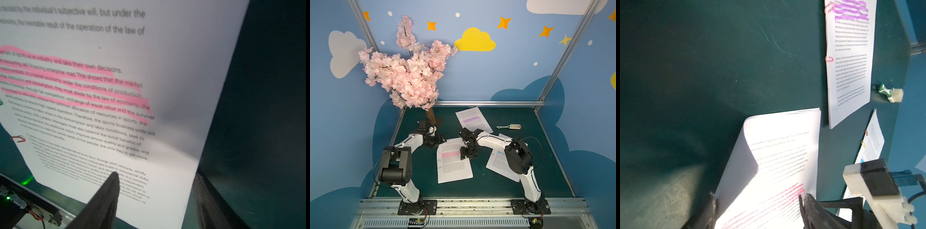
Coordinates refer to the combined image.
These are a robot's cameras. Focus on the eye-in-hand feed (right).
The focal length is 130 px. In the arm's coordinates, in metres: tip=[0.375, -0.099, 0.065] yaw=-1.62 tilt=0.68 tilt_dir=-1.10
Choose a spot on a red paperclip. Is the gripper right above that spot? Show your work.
Red paperclip: at (828, 59)
Spot straight below the gripper: (732, 168)
Offset right in the image: about 0.165 m
Offset up in the image: about 0.130 m
Image right, in the arm's axes = (cos(yaw), sin(yaw)) = (cos(-1.62), sin(-1.62)) = (-0.049, -0.999)
Image up, in the arm's axes = (-sin(yaw), cos(yaw)) = (0.999, -0.049)
Move = offset right * image right + offset up * image up = 0.165 * (-0.049, -0.999) + 0.130 * (0.999, -0.049) = (0.122, -0.171) m
Target = tip + move = (0.375, -0.099) + (0.122, -0.171) = (0.497, -0.270) m
Length of the move = sqrt(0.122^2 + (-0.171)^2) = 0.210 m
Lined up (within 0.02 m)? 0.210 >= 0.02, so no
